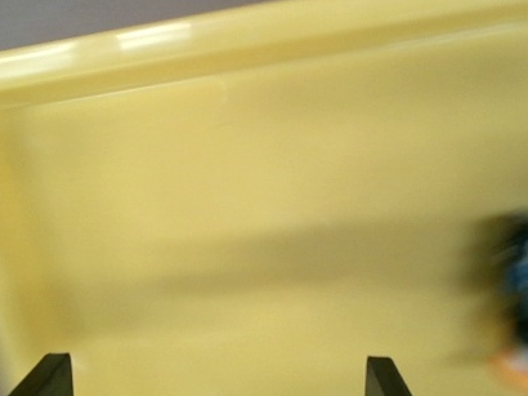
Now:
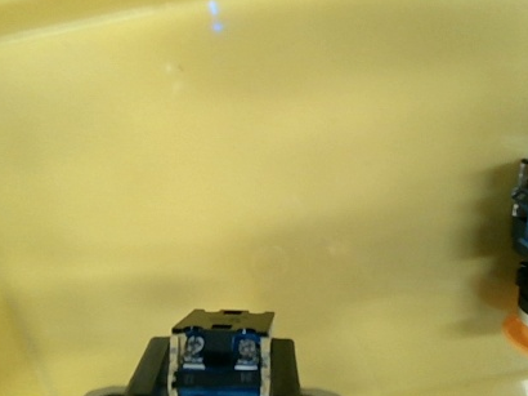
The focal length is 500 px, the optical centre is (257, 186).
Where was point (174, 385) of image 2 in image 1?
moved
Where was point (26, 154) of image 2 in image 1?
[91, 185]
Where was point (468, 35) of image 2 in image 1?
[464, 108]
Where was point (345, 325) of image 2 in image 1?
[350, 349]
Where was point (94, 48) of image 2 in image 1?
[155, 103]
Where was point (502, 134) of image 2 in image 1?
[492, 191]
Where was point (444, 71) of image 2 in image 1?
[443, 136]
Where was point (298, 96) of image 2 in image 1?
[319, 150]
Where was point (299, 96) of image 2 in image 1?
[320, 150]
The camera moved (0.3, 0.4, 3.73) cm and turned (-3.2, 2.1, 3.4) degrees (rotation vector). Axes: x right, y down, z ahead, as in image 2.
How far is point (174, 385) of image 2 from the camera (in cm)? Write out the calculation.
Same point in image 1: it moved, so can't triangulate
Depth ~ 13.3 cm
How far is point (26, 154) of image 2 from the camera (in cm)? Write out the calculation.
Same point in image 1: (91, 185)
Lens distortion: small
With the camera's turn undone = (91, 185) rotated by (3.2, -2.1, -3.4) degrees = (70, 167)
Parallax in x = 70 - 26 = 44 px
Pixels from centre = 70 - 257 = -187 px
Depth = (focal length * move right - pixels from centre * move ahead) / parallax = (500 * 0.3 - (-187) * 3.73) / 44 = (150 - (-697.51)) / 44 = 847.51 / 44 = 19.3 cm
